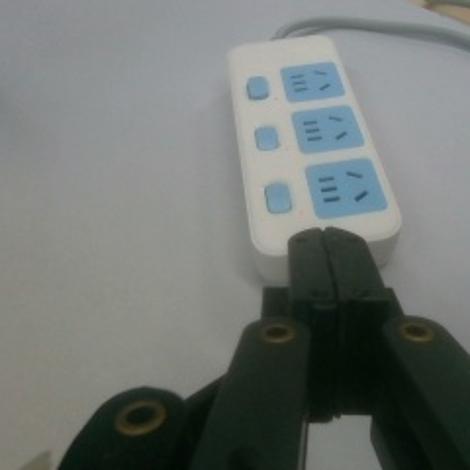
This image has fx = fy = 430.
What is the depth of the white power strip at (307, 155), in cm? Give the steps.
True size: about 6.9 cm
Opposite edges: (241, 167), (372, 145)
Size in pixels = sqrt((372 - 241)^2 + (167 - 145)^2) = 133 px
Distance = focal length * true size / size in pixels = 430 * 6.9 / 133 = 22.3 cm
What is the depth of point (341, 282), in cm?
8.6
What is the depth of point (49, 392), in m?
0.188
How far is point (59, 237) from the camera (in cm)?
23.4
